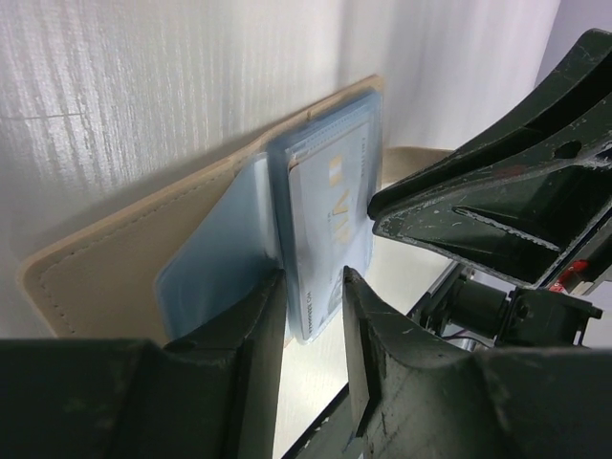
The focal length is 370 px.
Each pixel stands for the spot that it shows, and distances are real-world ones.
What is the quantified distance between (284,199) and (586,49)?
0.14 meters

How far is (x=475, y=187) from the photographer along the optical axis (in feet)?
0.50

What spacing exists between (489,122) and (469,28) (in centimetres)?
15.9

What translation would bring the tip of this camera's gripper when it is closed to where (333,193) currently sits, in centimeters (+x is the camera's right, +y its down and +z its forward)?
(0.8, -3.4, 0.6)

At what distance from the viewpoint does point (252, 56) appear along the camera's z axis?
11.2cm

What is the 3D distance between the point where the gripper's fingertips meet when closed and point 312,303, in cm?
2.6

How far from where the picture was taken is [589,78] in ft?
0.48

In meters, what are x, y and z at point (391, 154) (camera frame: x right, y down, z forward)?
(0.043, -0.041, 0.201)

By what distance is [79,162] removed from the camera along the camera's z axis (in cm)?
8.2

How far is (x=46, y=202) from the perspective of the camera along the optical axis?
7.9 cm

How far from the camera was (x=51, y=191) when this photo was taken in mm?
79

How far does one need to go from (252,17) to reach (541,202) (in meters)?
0.14

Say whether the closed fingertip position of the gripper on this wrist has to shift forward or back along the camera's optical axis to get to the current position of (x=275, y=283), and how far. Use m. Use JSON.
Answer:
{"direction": "back", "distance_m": 0.025}

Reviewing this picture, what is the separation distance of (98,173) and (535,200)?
0.537 feet

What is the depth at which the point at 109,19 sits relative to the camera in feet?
0.26

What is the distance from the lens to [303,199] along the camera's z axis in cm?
13.9

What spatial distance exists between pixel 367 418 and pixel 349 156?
0.352 ft

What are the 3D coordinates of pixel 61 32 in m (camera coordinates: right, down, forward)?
(-0.049, -0.039, 0.072)

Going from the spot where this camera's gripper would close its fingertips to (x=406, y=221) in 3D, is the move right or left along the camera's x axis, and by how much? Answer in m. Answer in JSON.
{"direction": "right", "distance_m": 0.042}

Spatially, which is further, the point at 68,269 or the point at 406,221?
the point at 406,221

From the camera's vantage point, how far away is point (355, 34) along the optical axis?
0.496 feet

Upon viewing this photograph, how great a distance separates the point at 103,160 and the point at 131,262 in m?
0.03

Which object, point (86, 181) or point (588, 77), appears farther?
point (588, 77)

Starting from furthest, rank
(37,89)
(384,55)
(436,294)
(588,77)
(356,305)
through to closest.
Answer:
(436,294) → (384,55) → (588,77) → (356,305) → (37,89)

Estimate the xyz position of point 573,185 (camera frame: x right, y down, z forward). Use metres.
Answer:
(0.110, -0.019, 0.155)

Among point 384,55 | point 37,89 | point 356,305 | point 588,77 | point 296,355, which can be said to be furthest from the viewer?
point 296,355

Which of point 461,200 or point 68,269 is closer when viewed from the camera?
point 68,269
